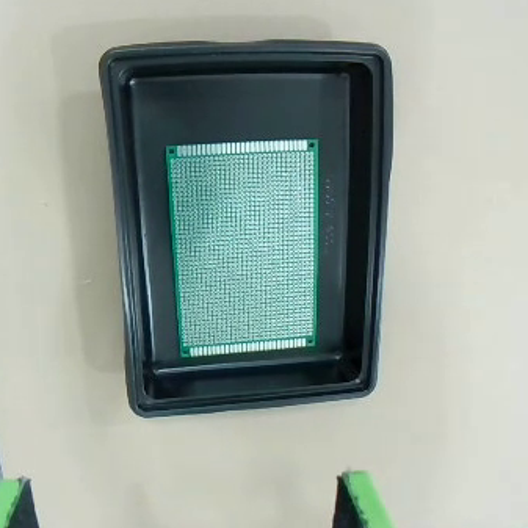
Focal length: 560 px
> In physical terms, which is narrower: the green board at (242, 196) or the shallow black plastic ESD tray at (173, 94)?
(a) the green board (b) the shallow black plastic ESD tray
a
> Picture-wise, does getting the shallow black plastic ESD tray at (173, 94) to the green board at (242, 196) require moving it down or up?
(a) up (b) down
b
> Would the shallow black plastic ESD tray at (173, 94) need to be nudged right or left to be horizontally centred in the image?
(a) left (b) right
b
